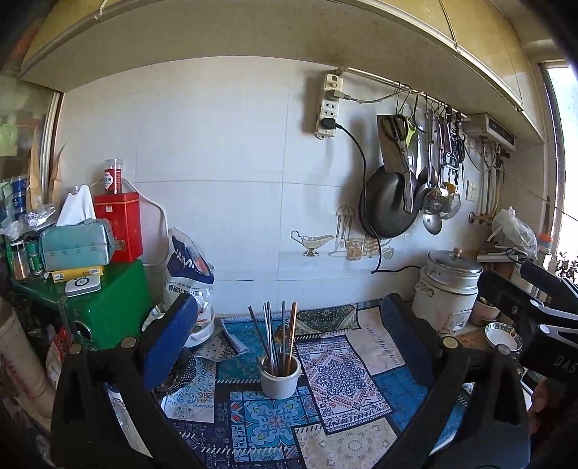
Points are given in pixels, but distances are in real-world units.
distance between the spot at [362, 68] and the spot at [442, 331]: 86.8 cm
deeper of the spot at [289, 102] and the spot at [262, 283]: the spot at [262, 283]
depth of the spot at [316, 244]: 65.6 cm
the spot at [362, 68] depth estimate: 49.6 cm
